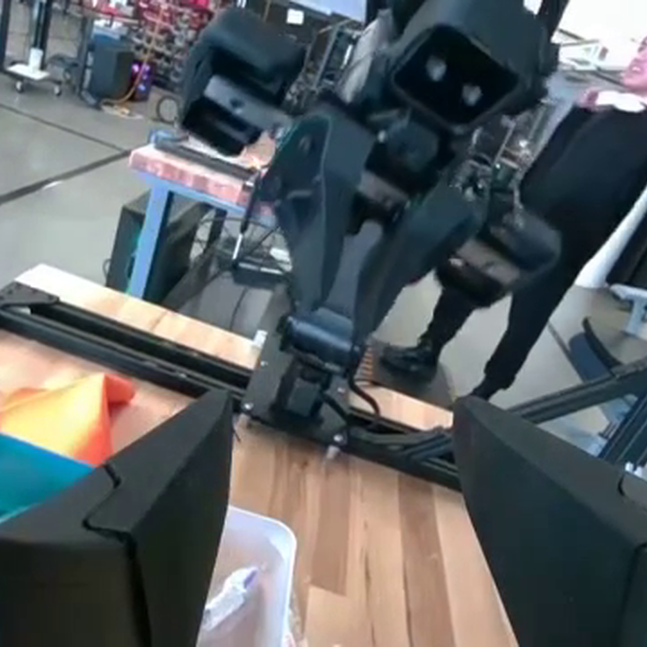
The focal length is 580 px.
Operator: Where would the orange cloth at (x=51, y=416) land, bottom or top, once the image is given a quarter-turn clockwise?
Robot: top
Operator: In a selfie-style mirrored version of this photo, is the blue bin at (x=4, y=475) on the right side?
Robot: yes
